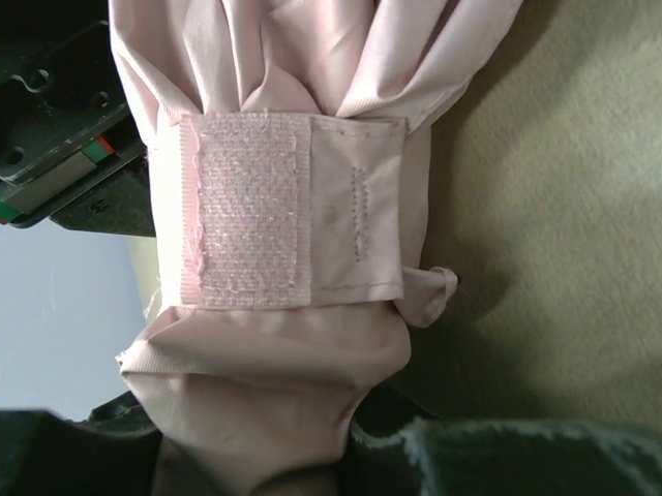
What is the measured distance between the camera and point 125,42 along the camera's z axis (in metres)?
0.077

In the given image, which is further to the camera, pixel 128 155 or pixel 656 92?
pixel 128 155

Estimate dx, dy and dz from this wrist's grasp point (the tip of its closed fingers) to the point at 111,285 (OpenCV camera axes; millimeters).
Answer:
(-326, 34, 524)

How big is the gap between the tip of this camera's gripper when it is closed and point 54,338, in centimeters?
60.3

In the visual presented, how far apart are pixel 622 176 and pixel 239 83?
62mm

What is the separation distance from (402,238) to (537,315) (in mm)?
30

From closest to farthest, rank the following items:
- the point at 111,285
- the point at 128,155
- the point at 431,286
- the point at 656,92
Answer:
the point at 656,92, the point at 431,286, the point at 128,155, the point at 111,285

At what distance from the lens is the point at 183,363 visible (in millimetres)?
69

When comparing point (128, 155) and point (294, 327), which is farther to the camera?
point (128, 155)

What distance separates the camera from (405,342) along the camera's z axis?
8.4cm

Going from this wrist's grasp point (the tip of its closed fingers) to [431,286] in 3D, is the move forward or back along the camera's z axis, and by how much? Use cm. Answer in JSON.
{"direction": "back", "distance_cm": 6.1}

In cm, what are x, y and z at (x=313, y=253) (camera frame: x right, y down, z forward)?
(-0.3, 0.1, 7.6)

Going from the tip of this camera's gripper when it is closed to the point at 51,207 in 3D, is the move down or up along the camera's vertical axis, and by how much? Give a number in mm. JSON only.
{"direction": "up", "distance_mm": 35}

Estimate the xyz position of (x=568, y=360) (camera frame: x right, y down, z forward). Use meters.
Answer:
(0.043, 0.020, 0.084)

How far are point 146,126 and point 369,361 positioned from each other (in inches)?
2.33

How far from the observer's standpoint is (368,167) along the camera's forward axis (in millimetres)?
78

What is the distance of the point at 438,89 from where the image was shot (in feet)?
0.259

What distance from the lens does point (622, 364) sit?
0.075 meters

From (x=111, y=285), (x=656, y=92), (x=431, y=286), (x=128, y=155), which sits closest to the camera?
(x=656, y=92)

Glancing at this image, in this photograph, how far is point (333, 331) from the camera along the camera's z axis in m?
0.077

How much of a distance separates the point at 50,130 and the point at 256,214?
0.054 meters

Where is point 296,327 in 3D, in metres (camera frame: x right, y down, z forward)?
(-0.006, 0.013, 0.076)

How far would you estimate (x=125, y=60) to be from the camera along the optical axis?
0.078 m

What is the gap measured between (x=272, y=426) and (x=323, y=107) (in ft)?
0.180

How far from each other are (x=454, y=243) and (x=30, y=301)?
695 millimetres

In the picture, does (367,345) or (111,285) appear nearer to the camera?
(367,345)

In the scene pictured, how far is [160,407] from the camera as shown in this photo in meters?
0.068
